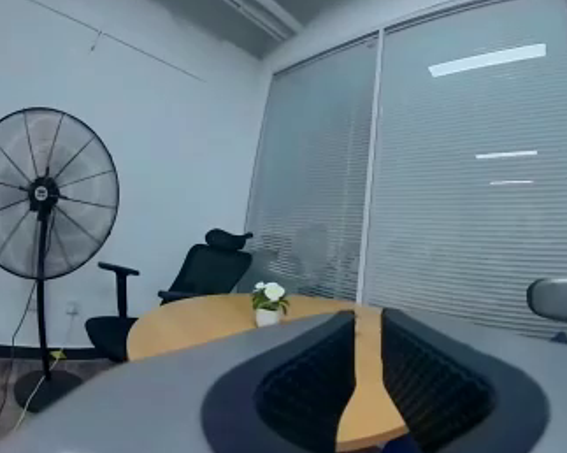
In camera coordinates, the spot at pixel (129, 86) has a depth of 5.6 feet.
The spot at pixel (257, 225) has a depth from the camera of 6.7 feet.
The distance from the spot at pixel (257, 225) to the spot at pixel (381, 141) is 3.7 feet.
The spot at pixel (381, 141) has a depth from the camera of 4.2 feet.
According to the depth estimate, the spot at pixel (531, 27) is 2.2 feet from the camera.
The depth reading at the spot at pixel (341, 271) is 4.7 feet.
